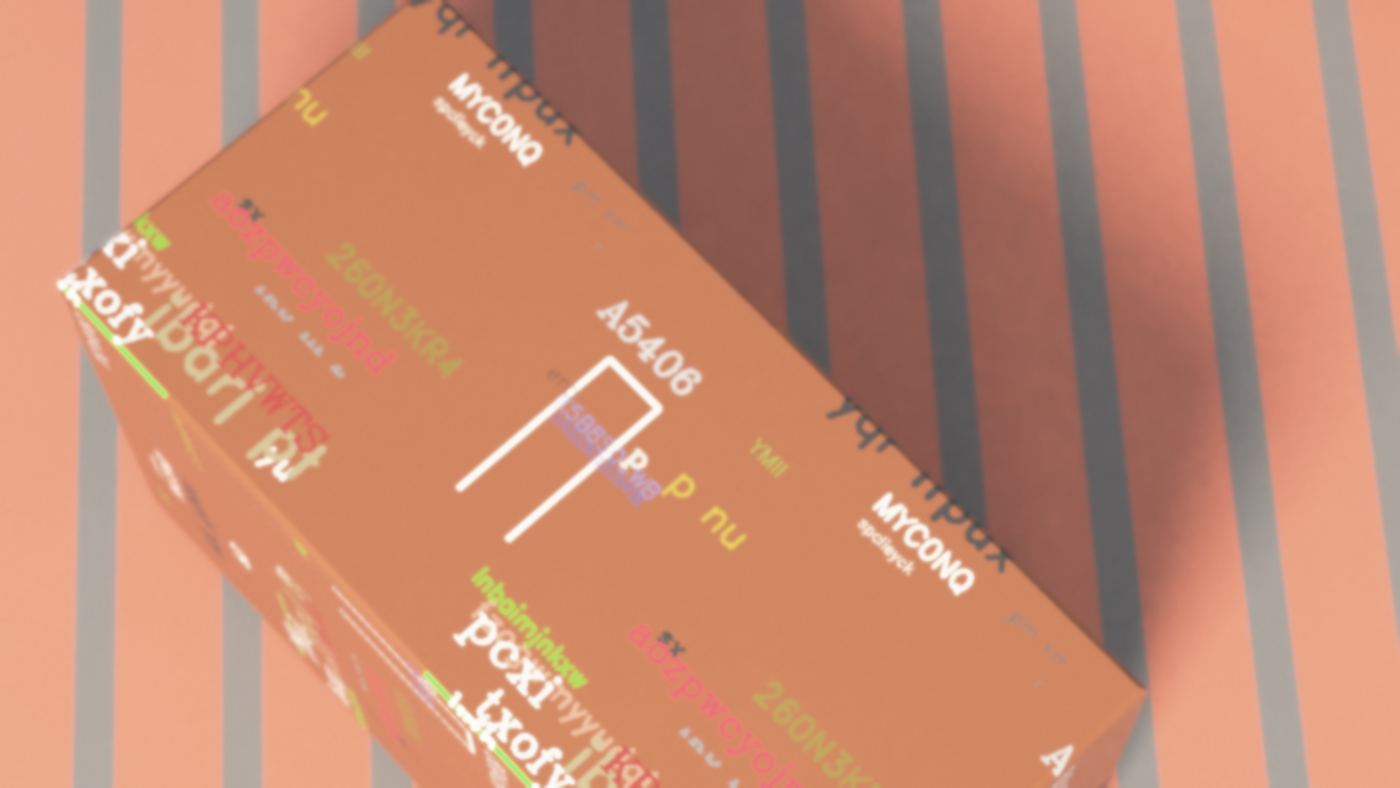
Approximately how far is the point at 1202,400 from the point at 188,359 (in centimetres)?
14.8

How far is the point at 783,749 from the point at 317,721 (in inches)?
3.89

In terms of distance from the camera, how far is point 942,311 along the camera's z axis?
45.8 centimetres

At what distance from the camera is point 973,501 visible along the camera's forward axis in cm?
44.8

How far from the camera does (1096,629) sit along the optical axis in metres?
0.441

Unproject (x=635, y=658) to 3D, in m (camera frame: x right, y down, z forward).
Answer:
(-0.007, 0.029, 0.362)

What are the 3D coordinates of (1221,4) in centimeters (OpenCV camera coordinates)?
(7.5, -5.6, 47.6)

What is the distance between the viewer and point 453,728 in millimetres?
371

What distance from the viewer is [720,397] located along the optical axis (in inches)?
14.69

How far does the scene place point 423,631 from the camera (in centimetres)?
36.3

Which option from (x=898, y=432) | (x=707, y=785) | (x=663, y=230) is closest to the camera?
(x=707, y=785)

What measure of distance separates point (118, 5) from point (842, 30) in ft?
0.340

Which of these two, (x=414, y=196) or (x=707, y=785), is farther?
(x=414, y=196)

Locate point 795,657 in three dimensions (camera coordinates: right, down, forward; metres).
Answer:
(0.010, 0.029, 0.362)

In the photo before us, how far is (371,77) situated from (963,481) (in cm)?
10.8

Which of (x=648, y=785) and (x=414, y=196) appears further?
(x=414, y=196)

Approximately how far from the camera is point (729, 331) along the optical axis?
376 mm

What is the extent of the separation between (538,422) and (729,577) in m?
0.028

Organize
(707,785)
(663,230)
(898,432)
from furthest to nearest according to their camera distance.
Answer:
(898,432), (663,230), (707,785)

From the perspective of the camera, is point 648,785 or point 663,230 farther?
point 663,230

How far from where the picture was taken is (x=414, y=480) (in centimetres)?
36.9

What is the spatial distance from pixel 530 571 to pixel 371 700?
0.176 ft

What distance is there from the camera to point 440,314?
1.236 feet
